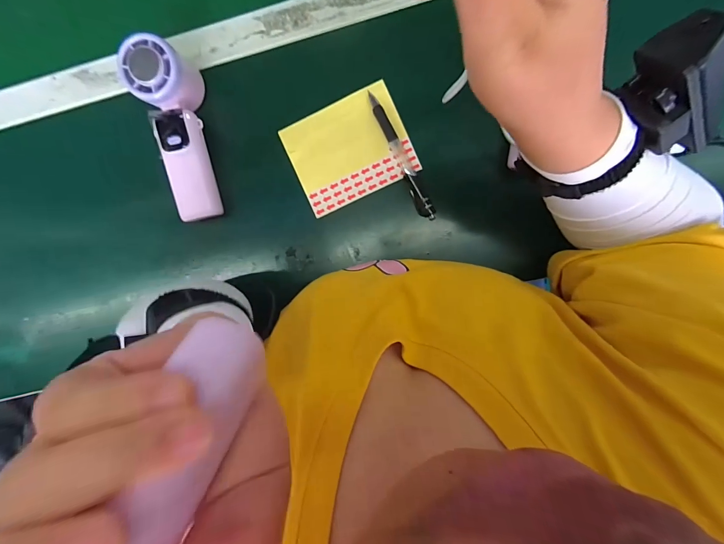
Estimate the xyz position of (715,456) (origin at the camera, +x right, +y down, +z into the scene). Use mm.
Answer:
(149, 78, 138)

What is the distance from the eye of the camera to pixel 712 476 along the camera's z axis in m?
0.14

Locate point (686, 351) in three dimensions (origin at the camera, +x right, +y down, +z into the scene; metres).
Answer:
(0.163, 0.040, 0.165)

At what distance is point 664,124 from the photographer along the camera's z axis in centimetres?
16.5

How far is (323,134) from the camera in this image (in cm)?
34.2

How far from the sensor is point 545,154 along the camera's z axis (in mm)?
175

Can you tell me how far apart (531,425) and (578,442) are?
21 millimetres

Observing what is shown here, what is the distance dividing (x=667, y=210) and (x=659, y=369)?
0.12 m

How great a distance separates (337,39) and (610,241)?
0.37 m

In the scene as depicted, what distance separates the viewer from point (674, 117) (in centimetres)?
16.2

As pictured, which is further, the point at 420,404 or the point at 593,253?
the point at 593,253

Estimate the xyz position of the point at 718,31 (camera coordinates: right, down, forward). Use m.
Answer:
(0.157, -0.106, 0.145)

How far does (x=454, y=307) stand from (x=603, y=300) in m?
0.10

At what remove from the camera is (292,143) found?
0.35m

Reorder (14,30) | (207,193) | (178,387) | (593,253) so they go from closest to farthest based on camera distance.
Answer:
(178,387) → (593,253) → (207,193) → (14,30)

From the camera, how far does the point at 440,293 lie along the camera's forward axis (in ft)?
0.85

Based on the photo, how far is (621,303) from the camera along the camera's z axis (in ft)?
0.68

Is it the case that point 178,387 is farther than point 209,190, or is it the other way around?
point 209,190

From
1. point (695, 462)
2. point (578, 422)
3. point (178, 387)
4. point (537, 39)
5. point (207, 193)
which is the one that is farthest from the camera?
point (207, 193)

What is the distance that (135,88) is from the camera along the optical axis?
0.31m

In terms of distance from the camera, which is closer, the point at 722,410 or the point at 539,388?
the point at 722,410

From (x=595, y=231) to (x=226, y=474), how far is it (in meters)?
0.28

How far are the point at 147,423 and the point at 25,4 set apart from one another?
1.991 ft
